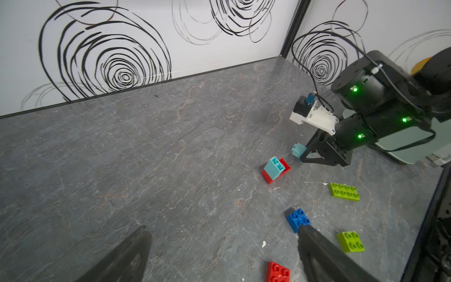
In a coordinate system for this image where y increases upward, would the light blue block located at column 274, row 167 get a lower y value than the small lime brick located at column 351, row 245?
Options: yes | no
Answer: no
Does nudging the light blue block located at column 274, row 167 on its left side, as the camera sees it, move it closer or farther, relative to the small lime brick located at column 351, row 245?
Options: closer | farther
Answer: closer
Would light from a torch held at the small lime brick located at column 351, row 245 have to travel right or left across the picture to reach the light blue block located at column 274, row 167?
Options: left | right
Answer: left
